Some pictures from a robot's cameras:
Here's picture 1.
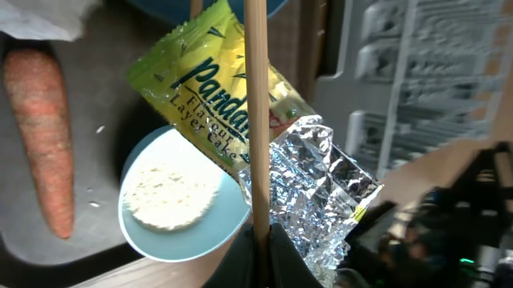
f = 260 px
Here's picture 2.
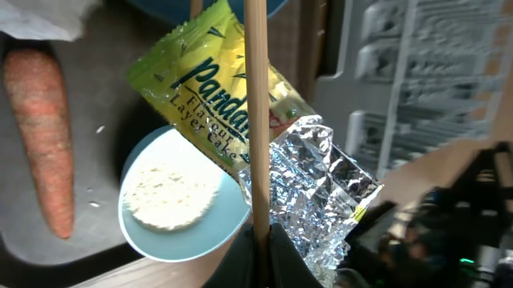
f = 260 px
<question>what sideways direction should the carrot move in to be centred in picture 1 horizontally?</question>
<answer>right</answer>
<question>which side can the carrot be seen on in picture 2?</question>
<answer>left</answer>
